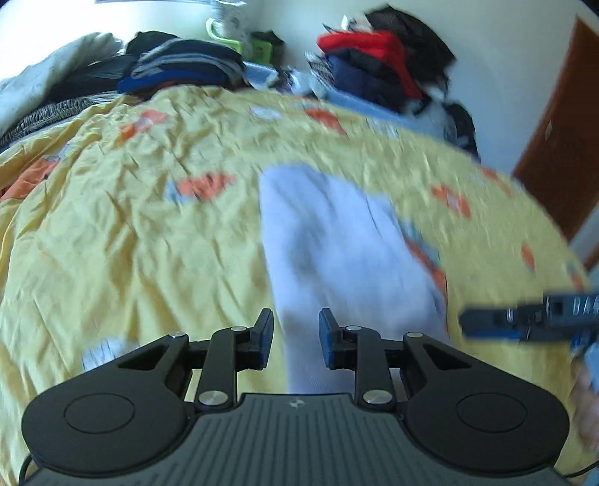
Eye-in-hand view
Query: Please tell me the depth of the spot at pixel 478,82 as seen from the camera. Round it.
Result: Depth: 152 centimetres.
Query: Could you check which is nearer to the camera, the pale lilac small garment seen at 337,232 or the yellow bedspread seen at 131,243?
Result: It looks like the yellow bedspread is nearer.
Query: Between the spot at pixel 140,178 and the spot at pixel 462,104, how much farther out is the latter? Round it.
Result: Just about 141 centimetres.
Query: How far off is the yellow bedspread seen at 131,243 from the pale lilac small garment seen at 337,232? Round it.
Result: About 19 centimetres.
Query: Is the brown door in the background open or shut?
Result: shut
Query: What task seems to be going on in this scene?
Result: folding laundry
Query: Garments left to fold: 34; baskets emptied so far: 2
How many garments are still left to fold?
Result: 34 garments
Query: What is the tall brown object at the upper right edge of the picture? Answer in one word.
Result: door
